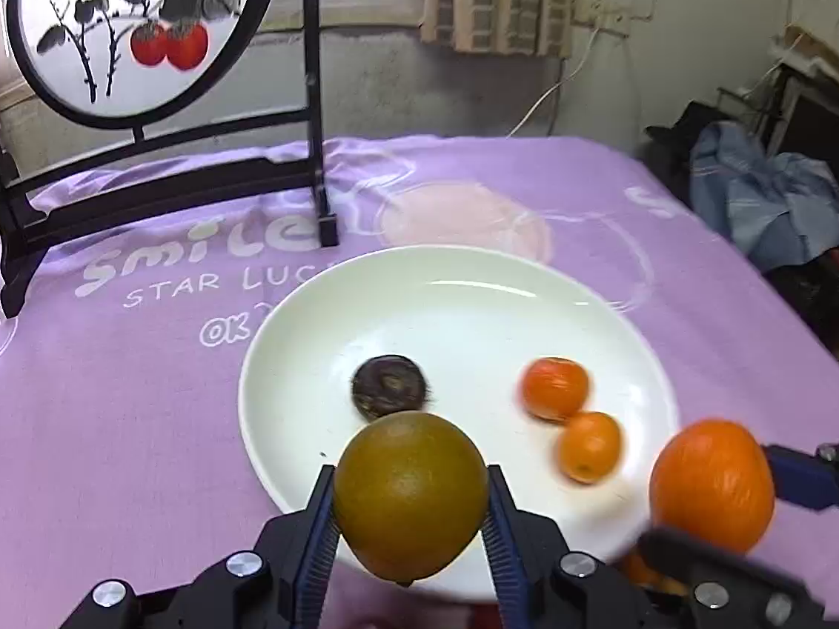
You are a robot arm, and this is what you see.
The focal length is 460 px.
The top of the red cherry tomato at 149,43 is 8.0 inches above the table.
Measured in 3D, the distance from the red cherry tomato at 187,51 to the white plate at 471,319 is 12.7 inches.
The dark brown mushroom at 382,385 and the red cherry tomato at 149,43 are 13.8 inches apart.
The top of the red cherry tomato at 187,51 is 7.4 inches above the table.
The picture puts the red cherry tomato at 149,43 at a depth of 10.4 inches.
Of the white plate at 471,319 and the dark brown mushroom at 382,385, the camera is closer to the dark brown mushroom.
